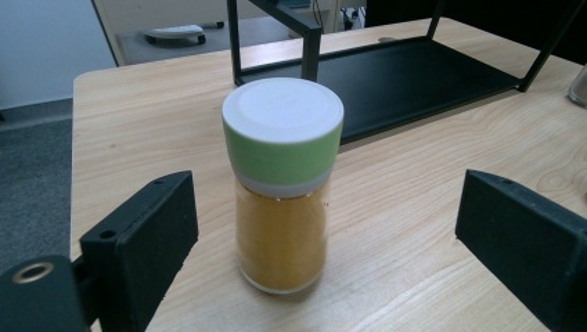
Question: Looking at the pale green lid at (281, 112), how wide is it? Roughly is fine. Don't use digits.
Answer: fifty-seven millimetres

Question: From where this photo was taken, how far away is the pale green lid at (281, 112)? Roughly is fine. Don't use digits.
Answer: one hundred fifty-four millimetres

